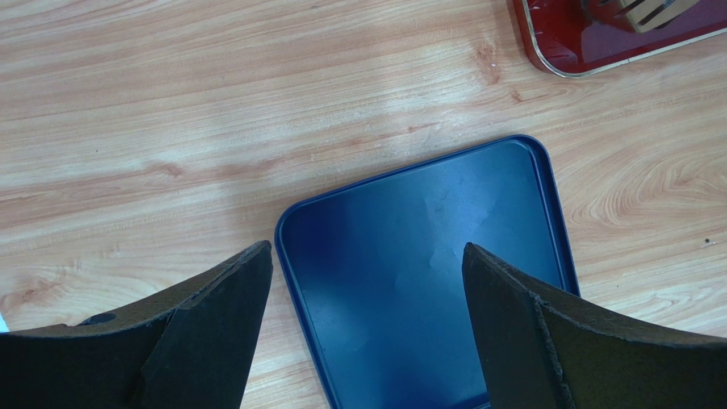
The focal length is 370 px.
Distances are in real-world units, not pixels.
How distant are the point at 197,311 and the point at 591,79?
0.925 ft

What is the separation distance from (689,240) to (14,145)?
1.496 feet

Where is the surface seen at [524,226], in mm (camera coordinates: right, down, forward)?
(109, 13, 257)

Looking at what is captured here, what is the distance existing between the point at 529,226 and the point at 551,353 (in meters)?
0.195

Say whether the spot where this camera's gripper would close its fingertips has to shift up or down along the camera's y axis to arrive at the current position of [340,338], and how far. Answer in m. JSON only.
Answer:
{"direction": "down", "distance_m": 0.068}

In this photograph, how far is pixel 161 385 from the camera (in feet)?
0.230

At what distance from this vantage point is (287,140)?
228 mm

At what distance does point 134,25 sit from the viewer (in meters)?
0.209

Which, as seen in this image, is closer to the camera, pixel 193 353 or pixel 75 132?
pixel 193 353

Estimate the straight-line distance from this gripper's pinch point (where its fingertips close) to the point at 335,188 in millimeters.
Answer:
94

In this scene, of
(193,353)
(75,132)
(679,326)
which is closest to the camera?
(193,353)

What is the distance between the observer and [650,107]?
0.263 m

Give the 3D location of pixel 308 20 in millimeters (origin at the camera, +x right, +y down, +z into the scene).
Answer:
(-37, -114, 223)

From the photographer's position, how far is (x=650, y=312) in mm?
281

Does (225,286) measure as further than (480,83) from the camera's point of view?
No

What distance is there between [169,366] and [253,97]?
18.1 cm

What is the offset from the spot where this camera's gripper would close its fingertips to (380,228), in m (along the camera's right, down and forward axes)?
(0.009, -0.006, 0.093)

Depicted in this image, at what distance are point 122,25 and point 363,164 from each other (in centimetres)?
16.0

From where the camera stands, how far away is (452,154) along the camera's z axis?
23.9 cm

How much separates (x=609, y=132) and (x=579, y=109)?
0.029 meters

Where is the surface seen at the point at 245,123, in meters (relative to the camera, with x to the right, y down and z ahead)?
(-0.075, -0.051, 0.223)

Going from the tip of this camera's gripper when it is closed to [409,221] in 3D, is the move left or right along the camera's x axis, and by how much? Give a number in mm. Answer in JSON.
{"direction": "right", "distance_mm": 28}

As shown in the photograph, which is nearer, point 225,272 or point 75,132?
point 225,272

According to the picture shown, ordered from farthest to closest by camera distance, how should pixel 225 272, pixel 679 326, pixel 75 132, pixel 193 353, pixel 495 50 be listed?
pixel 679 326 > pixel 495 50 > pixel 75 132 > pixel 225 272 > pixel 193 353

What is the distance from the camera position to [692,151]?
0.893 feet

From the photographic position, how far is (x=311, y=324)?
241mm

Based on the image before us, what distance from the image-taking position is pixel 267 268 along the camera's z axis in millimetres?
143
